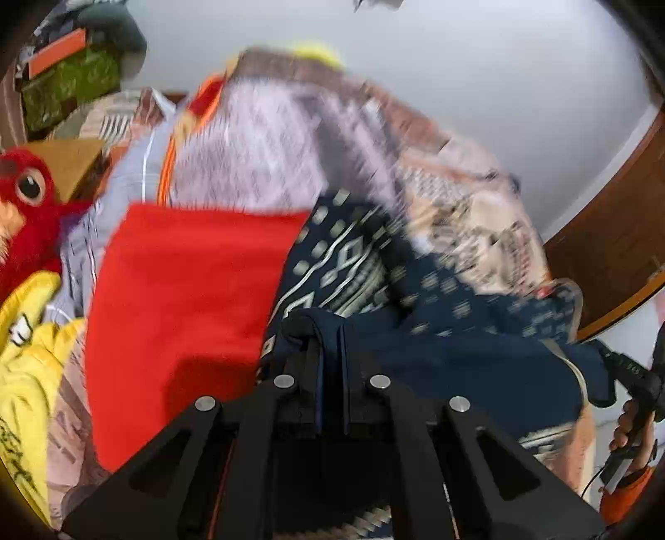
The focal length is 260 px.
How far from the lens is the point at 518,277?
1.116 feet

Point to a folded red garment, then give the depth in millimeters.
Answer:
(183, 299), 157 millimeters

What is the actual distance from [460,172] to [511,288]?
0.23 meters

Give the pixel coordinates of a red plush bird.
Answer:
(25,208)

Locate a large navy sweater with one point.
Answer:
(453, 332)

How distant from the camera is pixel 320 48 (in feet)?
2.51

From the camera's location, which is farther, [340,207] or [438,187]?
[438,187]

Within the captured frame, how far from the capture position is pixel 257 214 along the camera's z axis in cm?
21.7

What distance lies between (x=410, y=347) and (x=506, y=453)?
9.5cm

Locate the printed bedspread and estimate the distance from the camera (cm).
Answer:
(291, 150), 24.7 cm

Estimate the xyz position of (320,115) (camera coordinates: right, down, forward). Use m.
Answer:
(-0.016, -0.187, 0.273)

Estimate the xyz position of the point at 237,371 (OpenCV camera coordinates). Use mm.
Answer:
(-66, 72, 156)

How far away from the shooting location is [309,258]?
0.17 meters

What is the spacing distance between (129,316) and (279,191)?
0.18m

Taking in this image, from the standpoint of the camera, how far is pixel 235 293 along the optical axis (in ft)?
0.56

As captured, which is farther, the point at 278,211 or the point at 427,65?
the point at 427,65

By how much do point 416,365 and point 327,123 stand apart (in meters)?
0.28

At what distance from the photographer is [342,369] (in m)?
0.08

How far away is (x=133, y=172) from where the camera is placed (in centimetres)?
19.7

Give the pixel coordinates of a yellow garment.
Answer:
(25, 353)

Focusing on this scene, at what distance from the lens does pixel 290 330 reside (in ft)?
0.35
